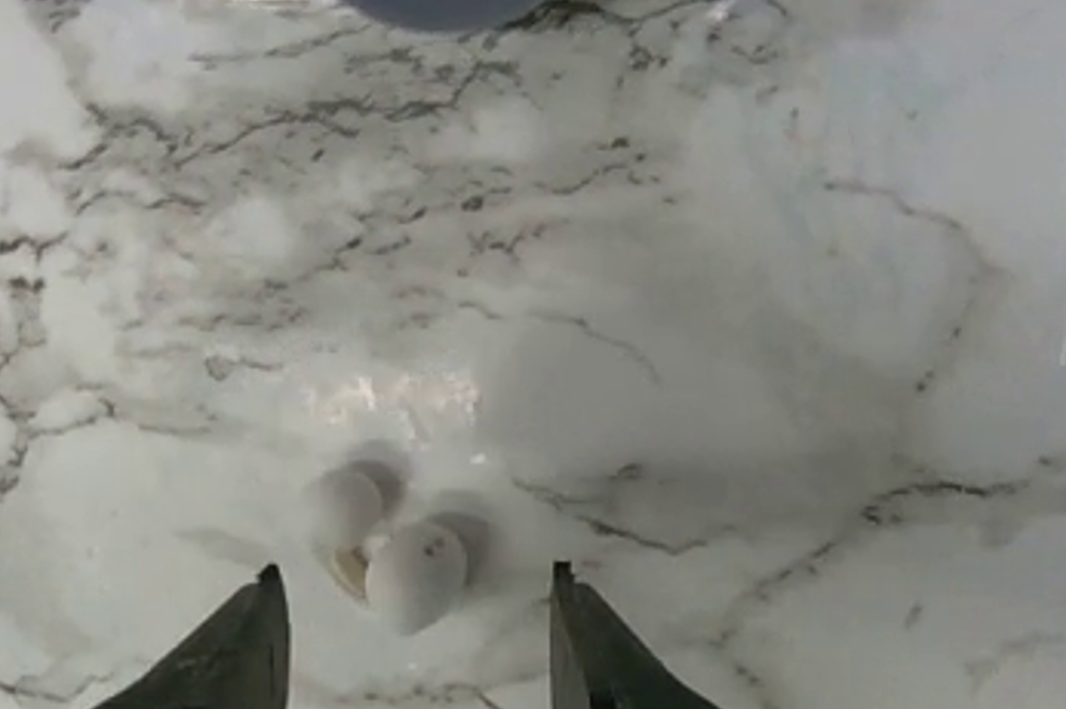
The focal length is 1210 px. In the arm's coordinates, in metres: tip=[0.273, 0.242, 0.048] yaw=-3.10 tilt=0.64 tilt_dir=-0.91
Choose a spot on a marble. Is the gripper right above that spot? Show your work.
Marble: pixel (920, 280)
Going straight down, the gripper lands at: (517, 514)
Gap right in the image ≈ 0.053 m
Gap up in the image ≈ 0.038 m
Image right, in the arm's axes = (cos(yaw), sin(yaw)) = (cos(-3.10), sin(-3.10)) = (-0.999, -0.042)
Image up, in the arm's axes = (-sin(yaw), cos(yaw)) = (0.042, -0.999)
Move = gap right × image right + gap up × image up = 0.053 × (-0.999, -0.042) + 0.038 × (0.042, -0.999) = (-0.051, -0.040) m
New position = tip + move = (0.273, 0.242) + (-0.051, -0.040) = (0.222, 0.202) m
Length of the move = √((-0.051)² + (-0.040)²) = 0.065 m
Lined up (within 0.02 m)? 0.065 ≥ 0.02, so no
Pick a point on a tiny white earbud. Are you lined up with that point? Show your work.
Tiny white earbud: pixel (419, 572)
Going straight down, the gripper lands at: (517, 514)
Gap right in the image ≈ -0.012 m
Gap up in the image ≈ -0.009 m
Image right, in the arm's axes = (cos(yaw), sin(yaw)) = (cos(-3.10), sin(-3.10)) = (-0.999, -0.042)
Image up, in the arm's axes = (-sin(yaw), cos(yaw)) = (0.042, -0.999)
Move = gap right × image right + gap up × image up = -0.012 × (-0.999, -0.042) + (-0.009) × (0.042, -0.999) = (0.012, 0.009) m
New position = tip + move = (0.273, 0.242) + (0.012, 0.009) = (0.285, 0.251) m
Length of the move = √(0.012² + 0.009²) = 0.015 m
Lined up (within 0.02 m)? 0.015 < 0.02, so yes
